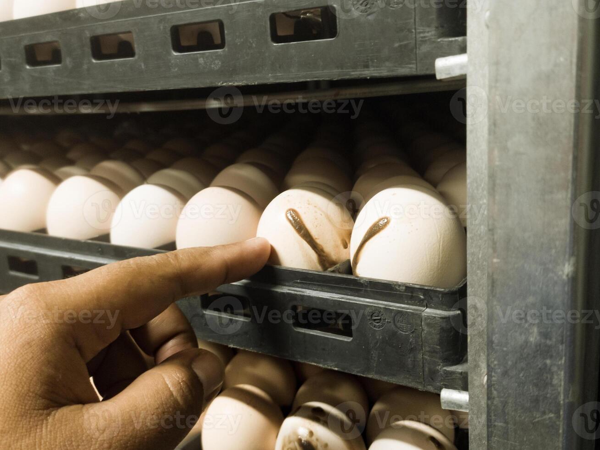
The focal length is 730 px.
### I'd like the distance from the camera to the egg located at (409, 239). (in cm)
28.9

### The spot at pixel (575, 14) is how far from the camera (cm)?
22.0

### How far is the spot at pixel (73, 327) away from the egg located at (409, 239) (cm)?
13.3

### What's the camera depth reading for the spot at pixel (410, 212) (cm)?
29.4

